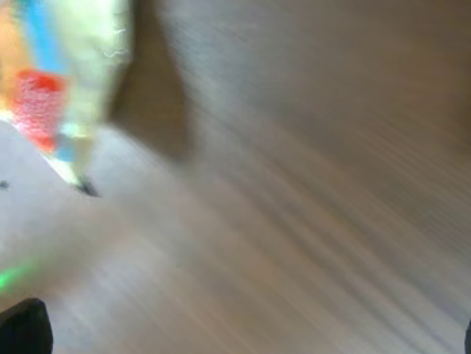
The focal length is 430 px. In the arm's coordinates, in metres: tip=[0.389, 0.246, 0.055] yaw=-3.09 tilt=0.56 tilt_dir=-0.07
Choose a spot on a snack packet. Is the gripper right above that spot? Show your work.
Snack packet: pixel (0, 3)
Spot straight below the gripper: (355, 212)
Offset right in the image ≈ -0.131 m
Offset up in the image ≈ 0.066 m
Image right, in the arm's axes = (cos(yaw), sin(yaw)) = (cos(-3.09), sin(-3.09)) = (-0.999, -0.052)
Image up, in the arm's axes = (-sin(yaw), cos(yaw)) = (0.052, -0.999)
Move = offset right * image right + offset up * image up = -0.131 * (-0.999, -0.052) + 0.066 * (0.052, -0.999) = (0.134, -0.059) m
New position = tip + move = (0.389, 0.246) + (0.134, -0.059) = (0.523, 0.187) m
Distance to move = sqrt(0.134^2 + (-0.059)^2) = 0.146 m
Lined up (within 0.02 m)? 0.146 >= 0.02, so no
